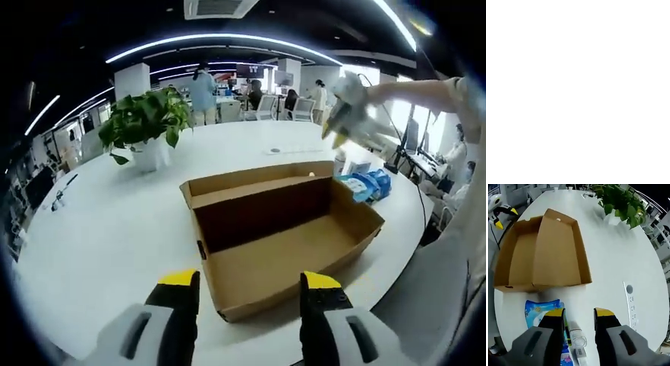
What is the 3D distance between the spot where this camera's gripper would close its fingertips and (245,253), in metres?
0.153

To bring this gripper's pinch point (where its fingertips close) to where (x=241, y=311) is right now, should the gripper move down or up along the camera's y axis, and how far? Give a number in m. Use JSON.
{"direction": "down", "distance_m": 0.073}

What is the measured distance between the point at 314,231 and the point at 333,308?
0.263m

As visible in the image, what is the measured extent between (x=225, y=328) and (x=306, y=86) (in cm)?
640.3

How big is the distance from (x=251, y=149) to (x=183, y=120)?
29.1 cm

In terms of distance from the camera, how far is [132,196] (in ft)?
1.280

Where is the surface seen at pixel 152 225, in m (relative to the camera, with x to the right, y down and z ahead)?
(-0.223, 0.060, 0.312)

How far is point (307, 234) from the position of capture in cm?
30.3

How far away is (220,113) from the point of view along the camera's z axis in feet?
8.886

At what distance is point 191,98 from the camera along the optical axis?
2251 mm

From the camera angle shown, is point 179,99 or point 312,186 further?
point 179,99

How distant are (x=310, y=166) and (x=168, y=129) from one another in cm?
41.3

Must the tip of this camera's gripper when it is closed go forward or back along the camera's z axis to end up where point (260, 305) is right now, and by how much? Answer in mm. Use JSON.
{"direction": "forward", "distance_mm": 32}

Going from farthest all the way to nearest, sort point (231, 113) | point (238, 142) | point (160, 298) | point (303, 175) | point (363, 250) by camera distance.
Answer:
1. point (231, 113)
2. point (238, 142)
3. point (303, 175)
4. point (363, 250)
5. point (160, 298)

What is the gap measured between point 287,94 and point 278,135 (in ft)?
9.178

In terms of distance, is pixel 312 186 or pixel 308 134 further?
pixel 308 134

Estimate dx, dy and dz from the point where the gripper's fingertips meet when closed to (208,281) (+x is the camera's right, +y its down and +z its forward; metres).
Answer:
(-0.040, 0.033, 0.021)

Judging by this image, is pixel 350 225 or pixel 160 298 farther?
pixel 350 225

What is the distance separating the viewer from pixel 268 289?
0.218 metres

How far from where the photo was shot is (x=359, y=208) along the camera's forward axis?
0.846 ft

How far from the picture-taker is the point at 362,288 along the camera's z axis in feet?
0.665

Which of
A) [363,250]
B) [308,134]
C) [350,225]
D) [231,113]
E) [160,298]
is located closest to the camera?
[160,298]

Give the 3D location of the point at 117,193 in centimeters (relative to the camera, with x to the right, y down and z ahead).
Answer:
(-44.8, -1.8, 40.0)

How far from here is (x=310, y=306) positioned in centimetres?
6.6

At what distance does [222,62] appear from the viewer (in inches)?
169.08

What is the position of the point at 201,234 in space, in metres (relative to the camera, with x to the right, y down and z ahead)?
(-0.074, 0.054, 0.230)

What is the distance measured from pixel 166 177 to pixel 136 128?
0.616 ft
